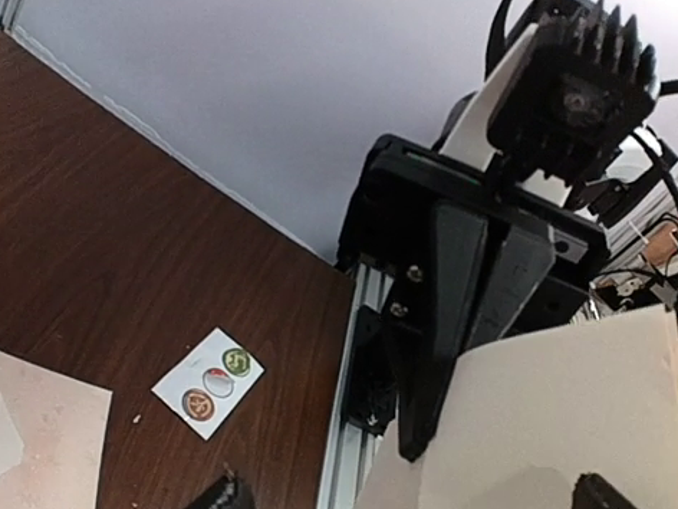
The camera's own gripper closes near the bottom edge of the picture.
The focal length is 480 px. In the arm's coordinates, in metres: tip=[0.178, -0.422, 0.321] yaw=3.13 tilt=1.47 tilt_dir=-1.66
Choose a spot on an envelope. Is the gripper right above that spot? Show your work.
Envelope: at (19, 427)
Where the gripper would land: below the image
Gap right in the image ≈ -0.136 m
Gap up in the image ≈ 0.102 m
Image right, in the arm's axes = (cos(yaw), sin(yaw)) = (cos(3.13), sin(3.13)) = (-1.000, 0.012)
Image up, in the arm's axes = (-sin(yaw), cos(yaw)) = (-0.012, -1.000)
Move = gap right × image right + gap up × image up = -0.136 × (-1.000, 0.012) + 0.102 × (-0.012, -1.000) = (0.135, -0.104) m
Target = tip + move = (0.178, -0.422) + (0.135, -0.104) = (0.313, -0.526) m
Distance to move = √(0.135² + (-0.104)²) = 0.170 m
Lined up (within 0.02 m)? 0.170 ≥ 0.02, so no
